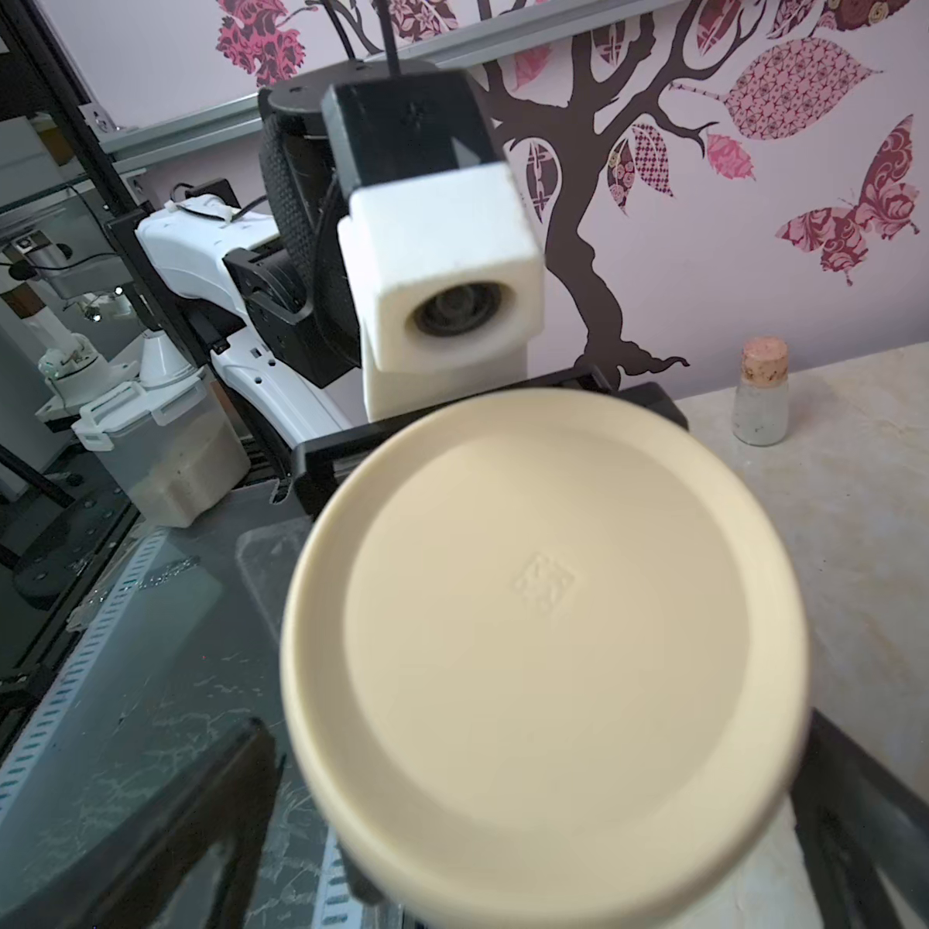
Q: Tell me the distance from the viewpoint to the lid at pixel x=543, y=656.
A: 76 mm
